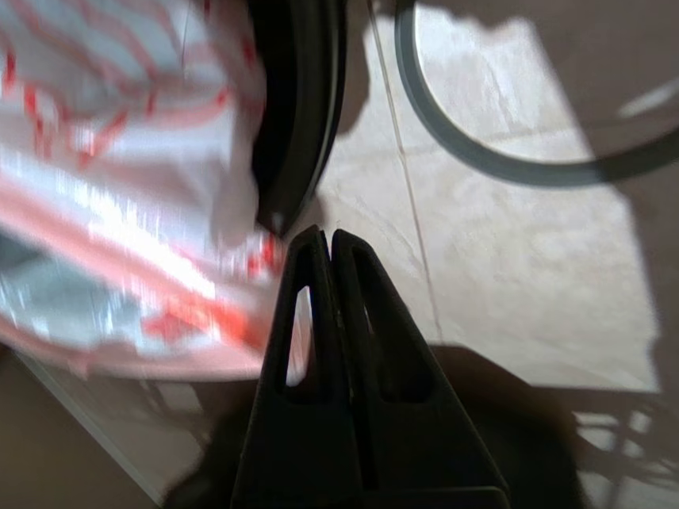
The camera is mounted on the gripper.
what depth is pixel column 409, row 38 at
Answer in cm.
39.5

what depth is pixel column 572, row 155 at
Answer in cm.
43.4

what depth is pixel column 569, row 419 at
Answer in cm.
64.2

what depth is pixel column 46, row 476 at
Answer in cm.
82.3

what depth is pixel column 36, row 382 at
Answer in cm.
83.9

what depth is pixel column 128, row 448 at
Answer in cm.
94.9

